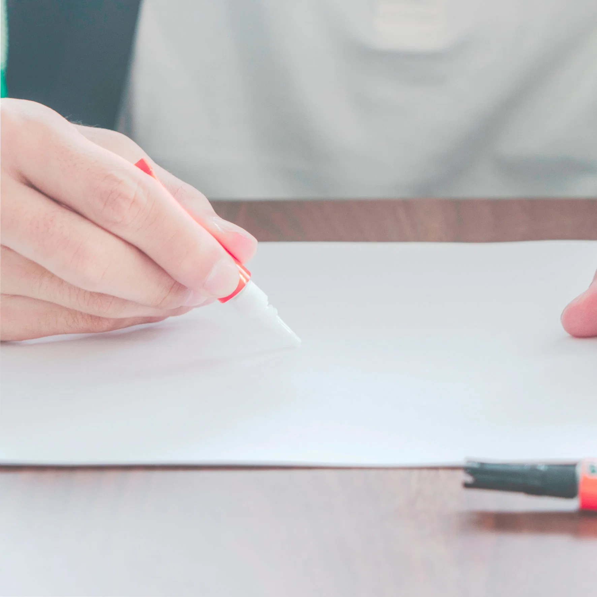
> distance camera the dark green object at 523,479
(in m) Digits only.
0.304
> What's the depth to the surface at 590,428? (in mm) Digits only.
342
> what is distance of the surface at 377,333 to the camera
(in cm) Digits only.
42.7
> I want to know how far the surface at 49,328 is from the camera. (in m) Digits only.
0.435
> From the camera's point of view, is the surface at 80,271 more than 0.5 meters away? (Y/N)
N
